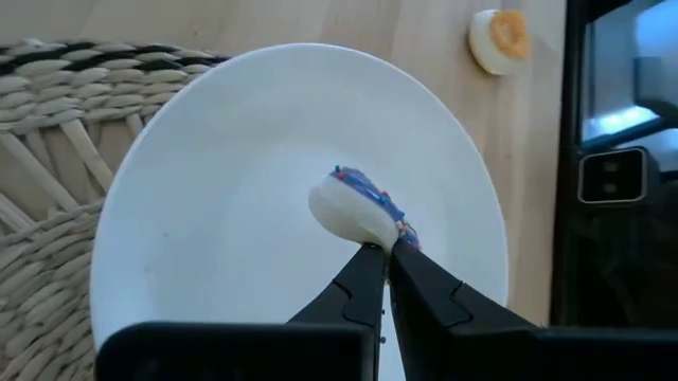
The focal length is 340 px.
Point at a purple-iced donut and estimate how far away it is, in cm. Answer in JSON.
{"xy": [360, 206], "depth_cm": 10.6}
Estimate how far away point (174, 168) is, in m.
0.130
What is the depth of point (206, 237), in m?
0.141
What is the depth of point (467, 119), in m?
0.252
